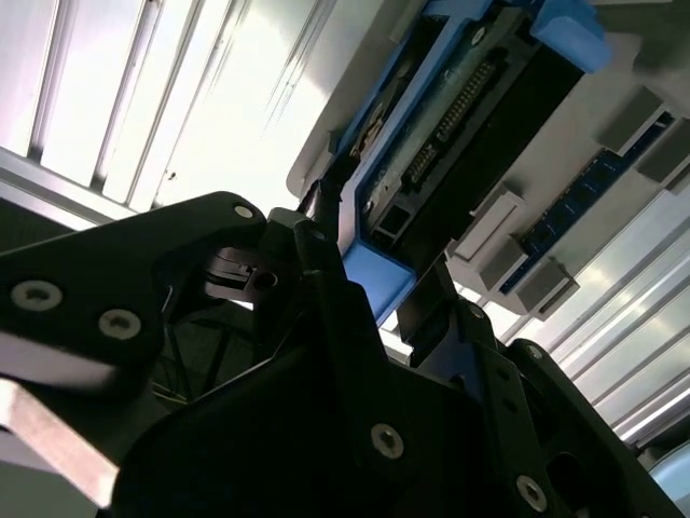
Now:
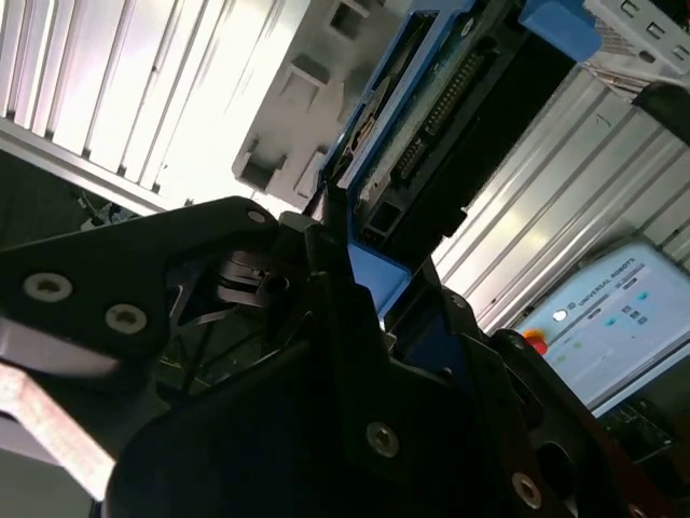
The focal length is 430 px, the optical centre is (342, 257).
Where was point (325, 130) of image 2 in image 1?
hidden
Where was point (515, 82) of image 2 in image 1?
moved
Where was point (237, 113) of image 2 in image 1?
[303, 82]
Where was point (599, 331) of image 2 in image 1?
out of view
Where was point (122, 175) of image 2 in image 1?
[98, 191]
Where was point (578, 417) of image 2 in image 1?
on the gripper
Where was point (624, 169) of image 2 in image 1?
out of view
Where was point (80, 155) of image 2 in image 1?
[24, 158]
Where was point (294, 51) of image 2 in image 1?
out of view
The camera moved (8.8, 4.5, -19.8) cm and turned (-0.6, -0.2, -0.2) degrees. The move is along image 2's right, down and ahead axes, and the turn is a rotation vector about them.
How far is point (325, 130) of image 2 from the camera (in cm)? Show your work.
Match in image 1: hidden, so can't triangulate
Depth by eye ≈ 44.3 cm
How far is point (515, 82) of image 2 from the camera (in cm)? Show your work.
Match in image 1: it moved, so can't triangulate
Depth by eye ≈ 10.4 cm
